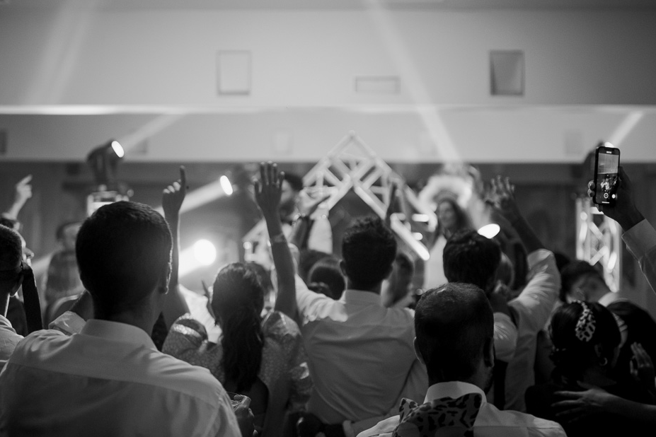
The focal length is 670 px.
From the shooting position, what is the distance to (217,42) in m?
4.02

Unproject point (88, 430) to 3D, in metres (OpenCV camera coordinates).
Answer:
(-0.37, 0.33, 1.04)

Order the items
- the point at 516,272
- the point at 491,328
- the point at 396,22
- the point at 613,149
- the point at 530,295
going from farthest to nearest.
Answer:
the point at 396,22 > the point at 516,272 > the point at 530,295 > the point at 613,149 > the point at 491,328

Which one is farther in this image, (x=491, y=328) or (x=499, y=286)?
(x=499, y=286)

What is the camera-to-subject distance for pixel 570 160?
5.84 m

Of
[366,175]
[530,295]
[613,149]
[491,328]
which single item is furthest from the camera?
[366,175]

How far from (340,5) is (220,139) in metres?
2.34

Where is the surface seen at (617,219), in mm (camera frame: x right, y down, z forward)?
(646, 2, 1530)

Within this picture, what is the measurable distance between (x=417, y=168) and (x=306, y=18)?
2.34 meters

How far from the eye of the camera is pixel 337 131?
5.92m

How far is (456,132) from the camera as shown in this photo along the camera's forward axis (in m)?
6.06

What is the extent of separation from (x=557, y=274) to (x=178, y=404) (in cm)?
155

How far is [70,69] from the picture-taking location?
3980 millimetres

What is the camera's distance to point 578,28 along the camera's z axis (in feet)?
13.1

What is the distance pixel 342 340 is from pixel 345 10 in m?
2.56

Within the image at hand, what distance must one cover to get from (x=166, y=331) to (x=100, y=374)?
1.09 meters

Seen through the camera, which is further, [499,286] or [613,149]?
[499,286]

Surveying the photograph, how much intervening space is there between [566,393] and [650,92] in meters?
2.90

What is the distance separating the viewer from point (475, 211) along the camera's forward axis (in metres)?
5.69

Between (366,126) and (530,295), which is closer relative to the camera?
(530,295)

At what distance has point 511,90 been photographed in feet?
13.2

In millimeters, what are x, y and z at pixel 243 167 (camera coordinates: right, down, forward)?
(-482, -291, 3796)

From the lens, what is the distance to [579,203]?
629 centimetres
